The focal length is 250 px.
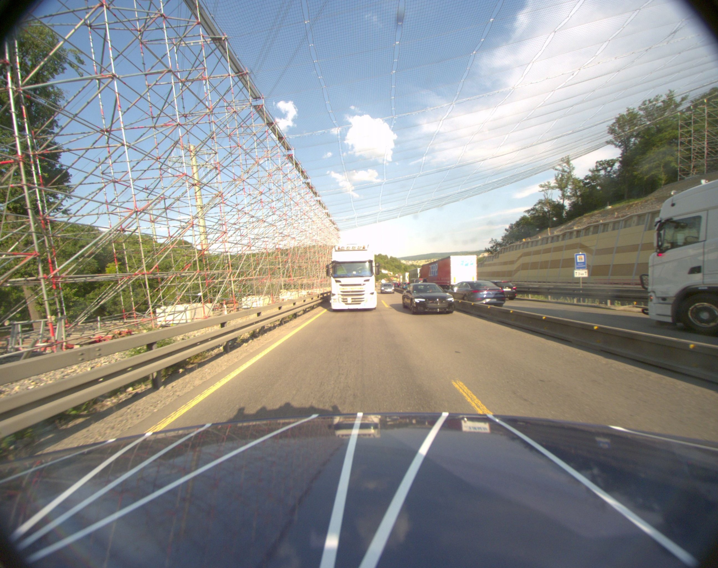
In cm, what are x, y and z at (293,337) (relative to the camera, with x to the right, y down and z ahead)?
(-210, 161, 794)

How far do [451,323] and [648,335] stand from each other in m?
5.12

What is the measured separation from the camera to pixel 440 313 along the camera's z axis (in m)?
12.5

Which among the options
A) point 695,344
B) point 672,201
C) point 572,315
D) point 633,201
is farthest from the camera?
point 633,201

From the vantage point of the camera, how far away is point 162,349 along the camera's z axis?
13.0 feet

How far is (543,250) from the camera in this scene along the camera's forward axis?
258 ft

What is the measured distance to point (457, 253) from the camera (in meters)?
24.6

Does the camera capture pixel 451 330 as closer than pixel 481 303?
Yes

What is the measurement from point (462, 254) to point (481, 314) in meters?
16.0

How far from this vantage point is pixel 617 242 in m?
54.1

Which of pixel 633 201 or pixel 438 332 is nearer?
pixel 438 332

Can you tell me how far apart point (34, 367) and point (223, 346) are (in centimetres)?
494

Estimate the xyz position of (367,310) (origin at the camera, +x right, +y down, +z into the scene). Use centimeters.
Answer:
(40, 140, 1508)

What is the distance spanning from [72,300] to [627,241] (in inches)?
3330

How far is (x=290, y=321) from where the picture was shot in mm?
11499

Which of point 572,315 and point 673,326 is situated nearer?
point 673,326

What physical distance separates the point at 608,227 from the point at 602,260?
306 inches

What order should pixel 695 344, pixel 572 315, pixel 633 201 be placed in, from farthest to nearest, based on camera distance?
pixel 633 201 > pixel 572 315 > pixel 695 344

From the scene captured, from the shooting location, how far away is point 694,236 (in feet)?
20.6

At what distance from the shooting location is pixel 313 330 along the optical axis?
907 cm

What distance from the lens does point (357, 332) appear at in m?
8.39

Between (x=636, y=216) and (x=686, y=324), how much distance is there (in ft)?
220

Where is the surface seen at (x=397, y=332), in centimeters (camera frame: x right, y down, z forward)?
(122, 149, 828)
